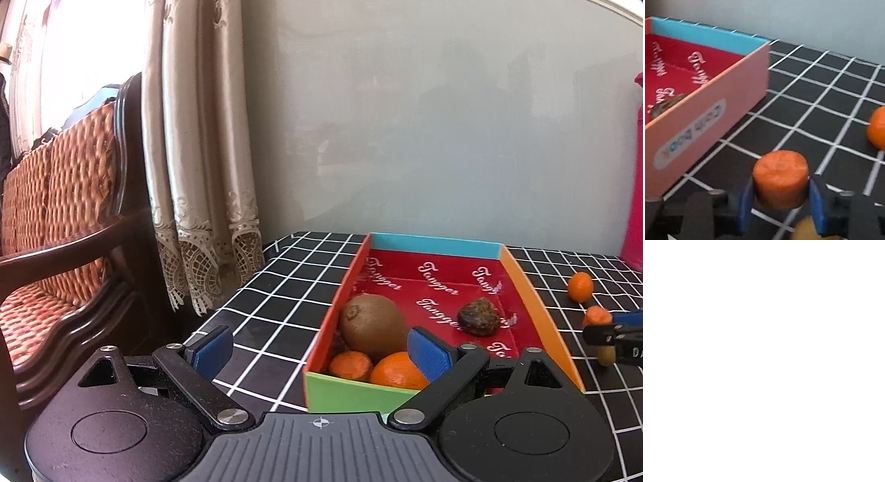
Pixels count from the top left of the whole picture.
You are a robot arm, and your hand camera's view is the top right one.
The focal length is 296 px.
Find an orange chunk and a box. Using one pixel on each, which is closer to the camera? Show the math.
Orange chunk: at (781, 178), depth ≈ 12.8 cm
Box: at (710, 134), depth ≈ 21.7 cm
Comparison: 12.8 < 21.7
Closer: orange chunk
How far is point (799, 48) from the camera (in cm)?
41.3
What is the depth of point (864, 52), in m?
0.42
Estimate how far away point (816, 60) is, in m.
0.38
